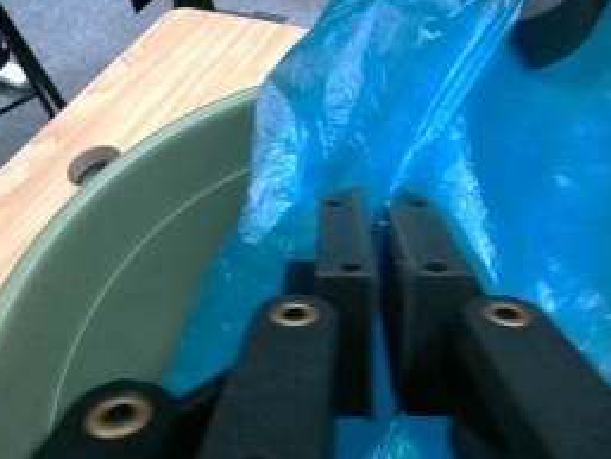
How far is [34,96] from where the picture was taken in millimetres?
1416

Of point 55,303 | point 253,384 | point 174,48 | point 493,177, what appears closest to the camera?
point 253,384

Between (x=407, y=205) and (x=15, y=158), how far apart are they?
1.578 ft

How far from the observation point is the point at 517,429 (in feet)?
0.179

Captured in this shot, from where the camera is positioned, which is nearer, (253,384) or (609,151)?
(253,384)

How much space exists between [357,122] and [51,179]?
0.400 meters

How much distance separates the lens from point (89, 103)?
0.524 metres

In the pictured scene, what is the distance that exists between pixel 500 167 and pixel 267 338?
93mm

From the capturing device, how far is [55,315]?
0.162m

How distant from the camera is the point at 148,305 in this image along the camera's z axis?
0.636 ft

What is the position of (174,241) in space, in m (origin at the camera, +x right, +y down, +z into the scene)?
(-0.049, 0.004, 0.196)

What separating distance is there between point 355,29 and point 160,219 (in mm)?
95

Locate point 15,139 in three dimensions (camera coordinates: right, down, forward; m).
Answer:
(-0.796, -0.249, 1.434)

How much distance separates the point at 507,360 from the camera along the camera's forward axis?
0.063 meters

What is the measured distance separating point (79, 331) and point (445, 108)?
13.3 cm

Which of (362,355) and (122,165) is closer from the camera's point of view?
(362,355)

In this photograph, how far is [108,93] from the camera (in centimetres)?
53.0

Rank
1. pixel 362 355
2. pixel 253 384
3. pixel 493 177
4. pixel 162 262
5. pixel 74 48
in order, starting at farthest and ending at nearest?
pixel 74 48, pixel 162 262, pixel 493 177, pixel 362 355, pixel 253 384

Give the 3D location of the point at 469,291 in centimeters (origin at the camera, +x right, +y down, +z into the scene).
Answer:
(2.5, 1.0, 7.9)

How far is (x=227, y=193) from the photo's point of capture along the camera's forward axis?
202mm

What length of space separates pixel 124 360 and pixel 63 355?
1.01 inches

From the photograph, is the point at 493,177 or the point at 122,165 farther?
the point at 122,165

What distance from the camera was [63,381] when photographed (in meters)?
0.163
